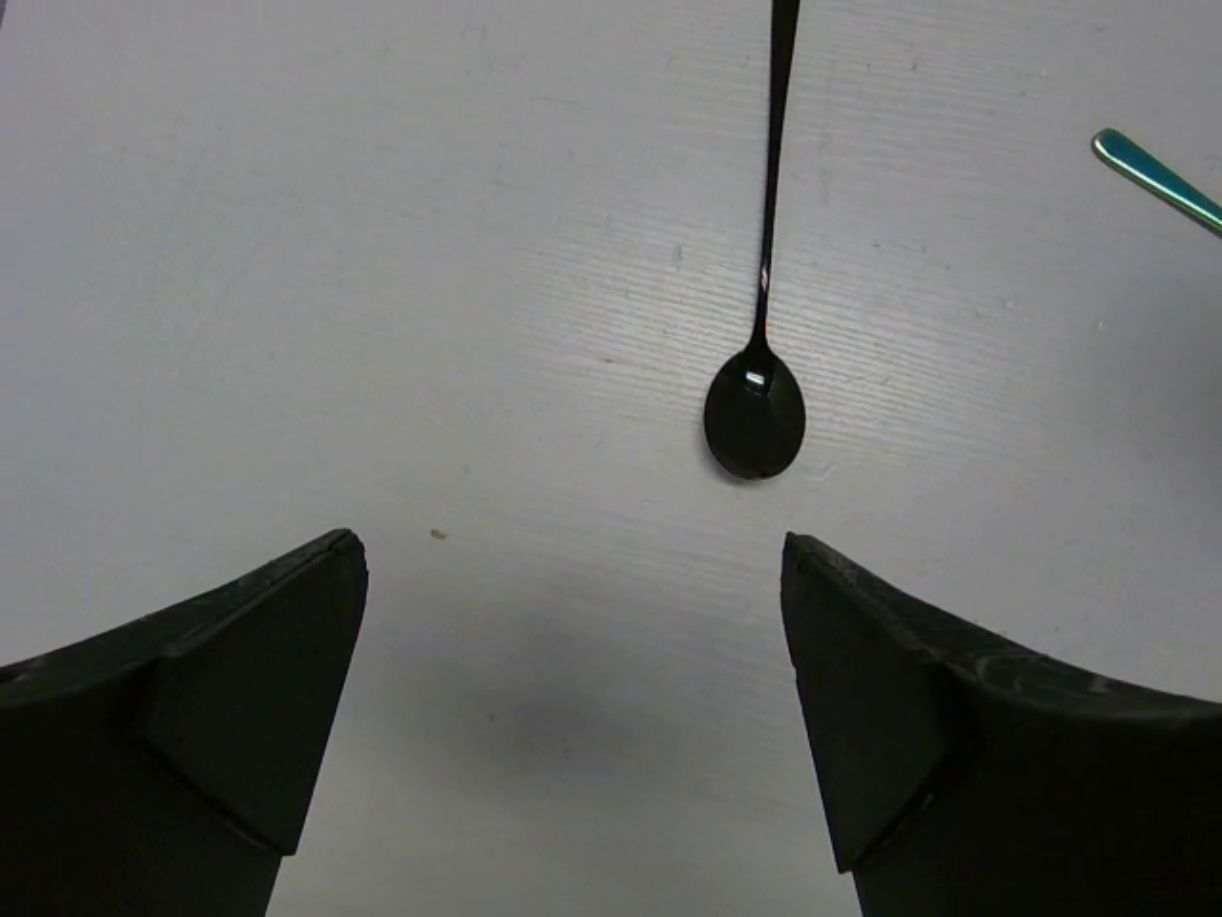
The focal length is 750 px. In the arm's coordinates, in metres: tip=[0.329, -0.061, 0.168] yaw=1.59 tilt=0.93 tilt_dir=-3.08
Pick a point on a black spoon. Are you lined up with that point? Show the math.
Black spoon: at (757, 411)
Going straight down, the gripper lands at: (608, 523)
Offset right in the picture ≈ 0.059 m
Offset up in the picture ≈ 0.044 m
Picture right, in the arm's axes = (cos(yaw), sin(yaw)) = (cos(1.59), sin(1.59)) = (-0.019, 1.000)
Picture up, in the arm's axes = (-sin(yaw), cos(yaw)) = (-1.000, -0.019)
Move = offset right * picture right + offset up * picture up = 0.059 * (-0.019, 1.000) + 0.044 * (-1.000, -0.019) = (-0.045, 0.058) m
Goal = tip + move = (0.329, -0.061) + (-0.045, 0.058) = (0.284, -0.003) m
Distance to move = sqrt((-0.045)^2 + 0.058^2) = 0.073 m
Lined up (within 0.02 m)? 0.073 >= 0.02, so no
